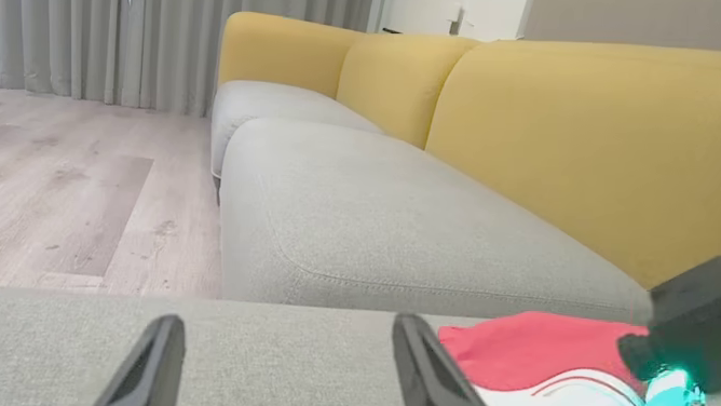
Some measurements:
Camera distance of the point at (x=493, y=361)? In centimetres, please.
33.0 centimetres
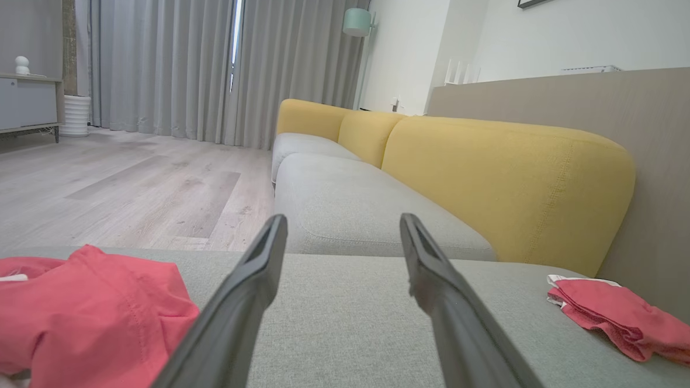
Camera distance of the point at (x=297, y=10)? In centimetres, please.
320.6 centimetres
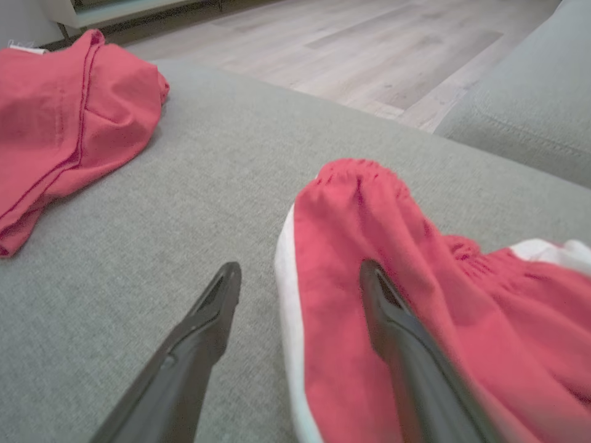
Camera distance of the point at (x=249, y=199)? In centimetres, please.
19.8 centimetres
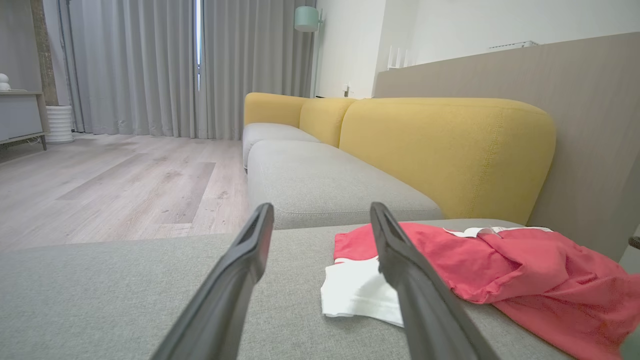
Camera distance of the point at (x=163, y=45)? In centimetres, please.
282.9 centimetres
